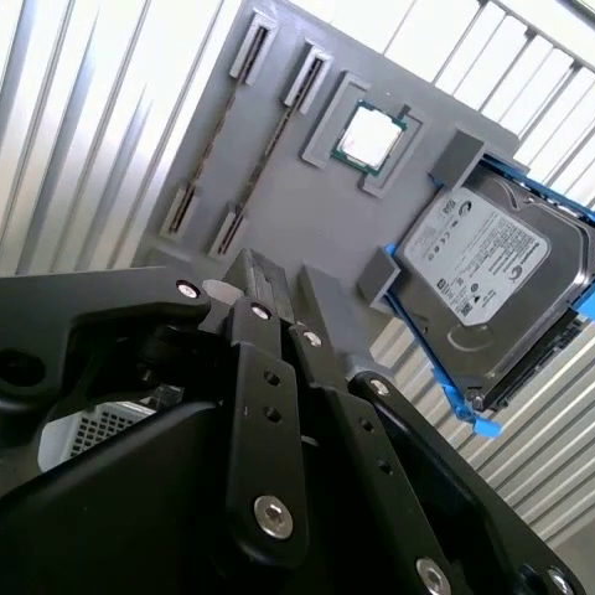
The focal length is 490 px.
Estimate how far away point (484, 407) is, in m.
0.245
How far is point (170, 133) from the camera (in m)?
0.322
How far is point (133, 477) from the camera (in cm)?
6.9
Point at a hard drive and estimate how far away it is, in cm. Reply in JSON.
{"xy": [498, 260], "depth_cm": 26.1}
